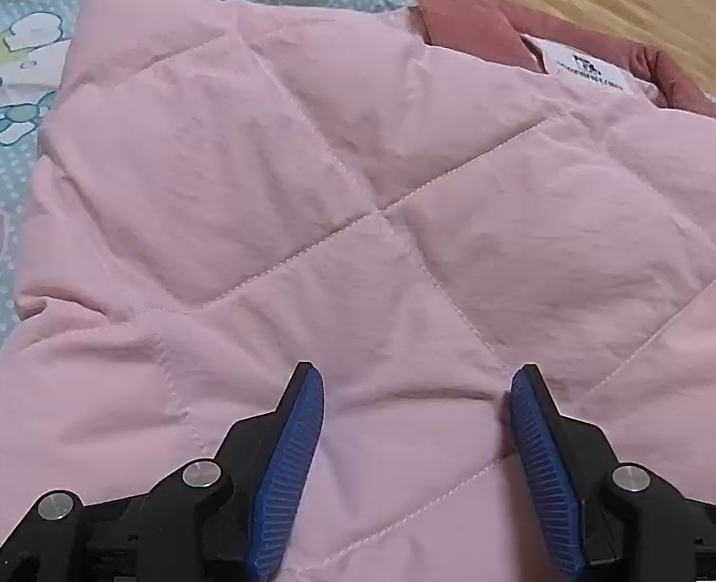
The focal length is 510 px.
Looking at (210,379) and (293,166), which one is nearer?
(210,379)

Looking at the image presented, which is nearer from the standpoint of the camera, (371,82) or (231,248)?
(231,248)

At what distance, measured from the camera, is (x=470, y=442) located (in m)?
0.096

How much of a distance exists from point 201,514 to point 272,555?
0.013 metres

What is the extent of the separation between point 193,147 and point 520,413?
0.097 m

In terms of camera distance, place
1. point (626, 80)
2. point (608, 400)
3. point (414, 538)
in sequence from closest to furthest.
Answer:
1. point (414, 538)
2. point (608, 400)
3. point (626, 80)

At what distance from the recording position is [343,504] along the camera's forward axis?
0.086 meters

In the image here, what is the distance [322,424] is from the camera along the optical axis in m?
0.098

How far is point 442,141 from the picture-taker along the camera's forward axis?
13.2 cm

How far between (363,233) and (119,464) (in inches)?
2.93

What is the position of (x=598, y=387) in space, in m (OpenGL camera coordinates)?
(0.054, -0.023, -0.105)

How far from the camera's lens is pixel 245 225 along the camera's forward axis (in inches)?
4.51

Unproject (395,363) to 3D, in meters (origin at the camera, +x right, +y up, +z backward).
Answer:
(0.008, -0.015, -0.106)

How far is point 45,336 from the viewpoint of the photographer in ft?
0.296

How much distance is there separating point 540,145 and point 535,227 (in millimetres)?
31

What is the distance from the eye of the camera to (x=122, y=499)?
7.6cm

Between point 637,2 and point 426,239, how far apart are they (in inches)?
22.97

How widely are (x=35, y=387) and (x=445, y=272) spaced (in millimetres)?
94

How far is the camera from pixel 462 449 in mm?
95

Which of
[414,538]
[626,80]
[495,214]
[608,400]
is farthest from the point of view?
[626,80]

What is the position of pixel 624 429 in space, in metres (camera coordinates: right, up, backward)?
(0.058, -0.032, -0.099)

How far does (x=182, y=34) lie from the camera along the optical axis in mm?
133

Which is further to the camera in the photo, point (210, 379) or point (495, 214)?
point (495, 214)
